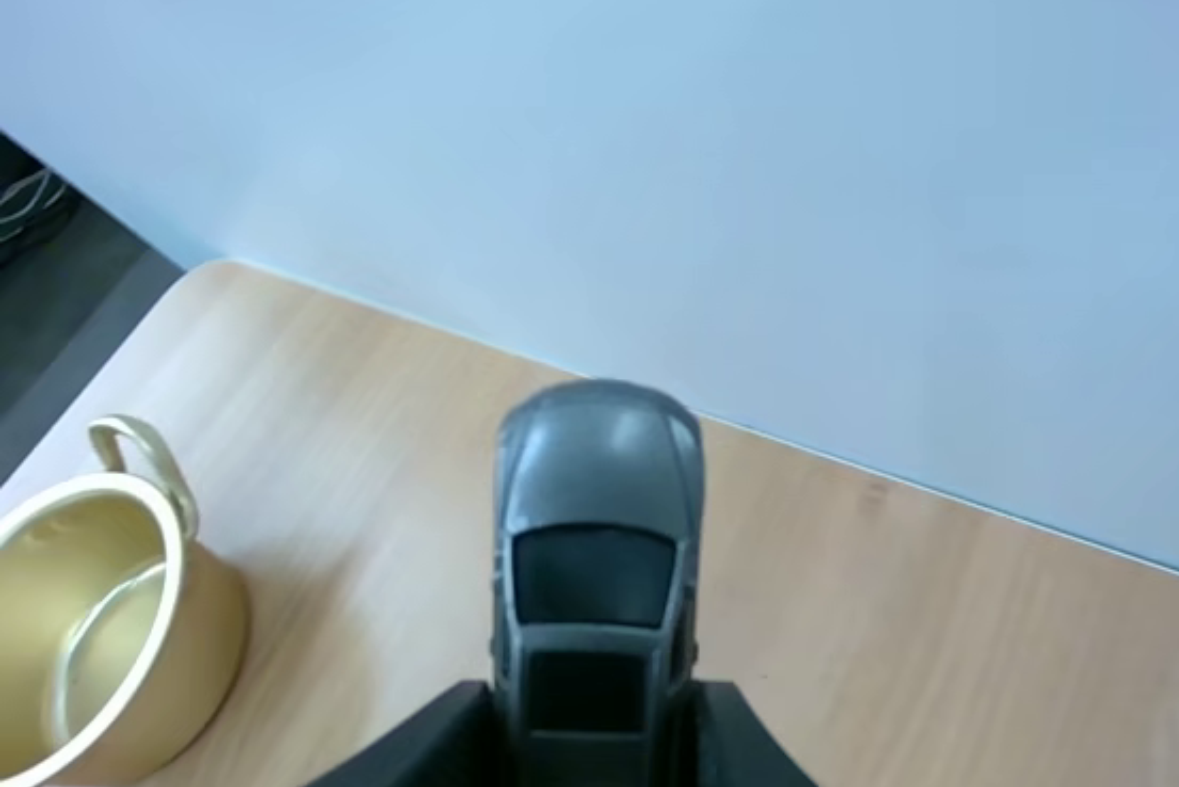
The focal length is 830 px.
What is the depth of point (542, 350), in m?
0.43
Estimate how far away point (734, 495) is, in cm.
38.1
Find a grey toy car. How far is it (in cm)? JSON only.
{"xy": [595, 611], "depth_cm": 9.8}
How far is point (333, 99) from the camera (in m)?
0.29
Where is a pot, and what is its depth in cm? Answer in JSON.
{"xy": [86, 632], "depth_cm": 45.5}
